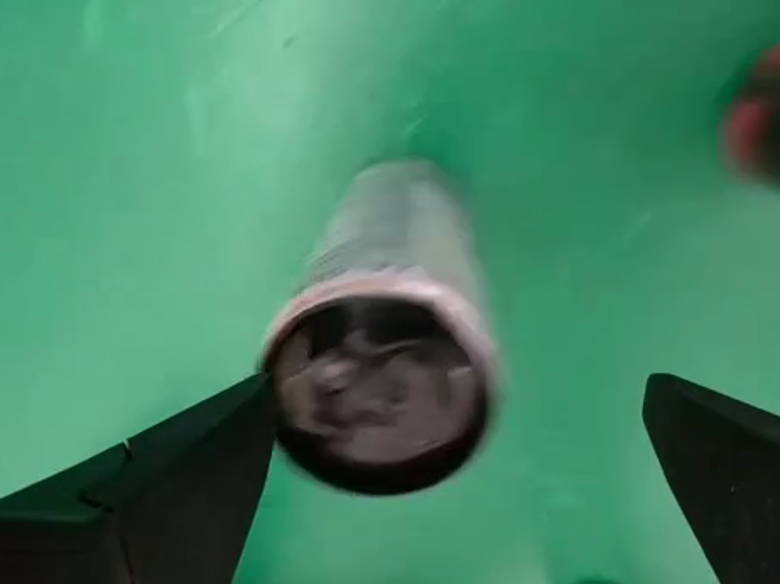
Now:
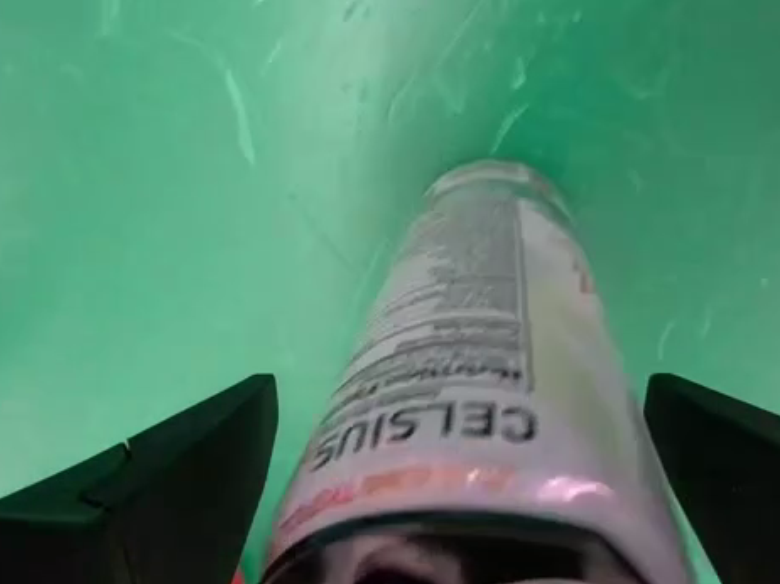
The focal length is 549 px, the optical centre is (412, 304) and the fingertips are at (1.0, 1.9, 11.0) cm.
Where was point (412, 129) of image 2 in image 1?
[336, 135]
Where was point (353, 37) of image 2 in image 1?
[291, 61]
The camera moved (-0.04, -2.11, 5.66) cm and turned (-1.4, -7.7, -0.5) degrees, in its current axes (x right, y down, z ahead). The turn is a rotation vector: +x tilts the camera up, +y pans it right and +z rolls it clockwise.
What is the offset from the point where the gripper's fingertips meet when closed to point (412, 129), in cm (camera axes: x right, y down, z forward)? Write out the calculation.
In image 1: (336, 135)
Lens distortion: small
Corrected for the turn = (336, 135) rotated by (1.4, 7.7, 0.5) degrees = (411, 122)
Parallax in y = 122 - 129 = -7 px, too small to triangulate
Depth by eye ≈ 19.6 cm
Right of the camera = (x - centre x) * depth / focal length = (412 - 412) * 19.6 / 549 = 0.0 cm
Down from the camera = (y - centre y) * depth / focal length = (129 - 304) * 19.6 / 549 = -6.2 cm
Offset = (right, down, depth) - fingertips = (0.0, -6.2, 19.6) - (1.0, 1.9, 11.0) = (-1.0, -8.1, 8.6) cm
Between the fingers? no
